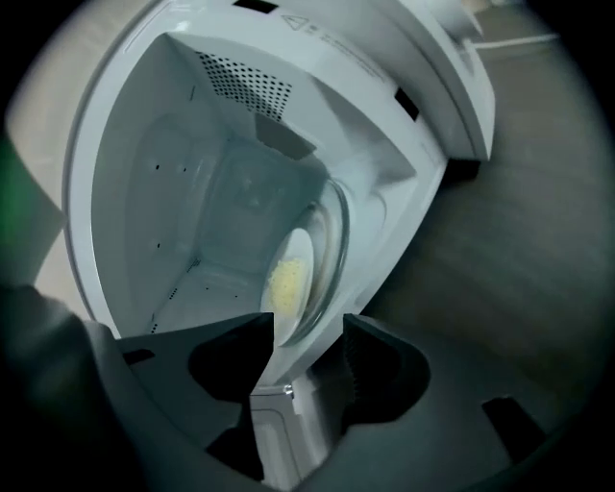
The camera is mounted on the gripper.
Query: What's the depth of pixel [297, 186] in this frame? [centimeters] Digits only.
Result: 30.0
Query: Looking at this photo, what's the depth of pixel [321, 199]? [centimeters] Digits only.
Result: 20.0
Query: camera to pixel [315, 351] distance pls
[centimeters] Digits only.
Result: 11.9
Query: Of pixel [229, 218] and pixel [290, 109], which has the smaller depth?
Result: pixel [290, 109]
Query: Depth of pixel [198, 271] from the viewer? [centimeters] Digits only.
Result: 28.6
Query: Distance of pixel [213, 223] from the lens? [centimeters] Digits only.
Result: 29.3
